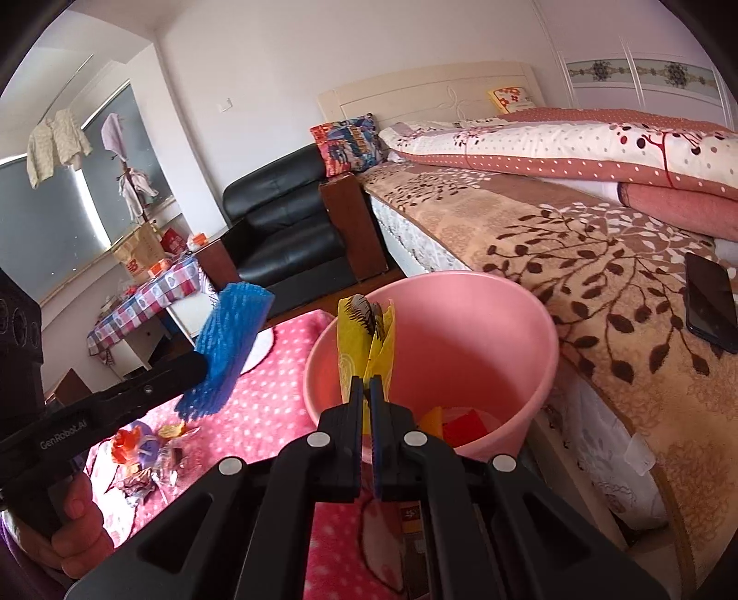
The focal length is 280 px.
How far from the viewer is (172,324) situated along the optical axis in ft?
6.27

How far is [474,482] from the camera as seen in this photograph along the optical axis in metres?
0.07

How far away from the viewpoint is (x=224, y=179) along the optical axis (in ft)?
5.54

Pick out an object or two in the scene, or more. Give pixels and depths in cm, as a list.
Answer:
- pink bin (508, 333): 27.8 cm
- yellow wrapper (367, 342): 15.9 cm

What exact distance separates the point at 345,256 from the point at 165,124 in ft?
5.54

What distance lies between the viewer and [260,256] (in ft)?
4.48

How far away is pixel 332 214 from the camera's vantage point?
50.29 inches

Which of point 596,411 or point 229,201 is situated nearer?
point 596,411

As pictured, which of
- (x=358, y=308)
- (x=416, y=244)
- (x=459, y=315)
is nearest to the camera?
(x=358, y=308)

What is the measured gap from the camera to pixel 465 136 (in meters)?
0.70

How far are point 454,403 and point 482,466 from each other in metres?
0.34

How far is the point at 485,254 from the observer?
379 mm

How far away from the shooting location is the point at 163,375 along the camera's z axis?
115mm

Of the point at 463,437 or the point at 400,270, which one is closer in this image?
the point at 463,437

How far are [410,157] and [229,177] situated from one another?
132.4 centimetres

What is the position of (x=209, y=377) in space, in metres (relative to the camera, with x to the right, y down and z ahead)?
(-0.088, 0.036, 0.139)

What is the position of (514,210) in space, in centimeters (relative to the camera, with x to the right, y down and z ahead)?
(25.3, -17.7, 41.8)

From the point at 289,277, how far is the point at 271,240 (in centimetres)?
30.2
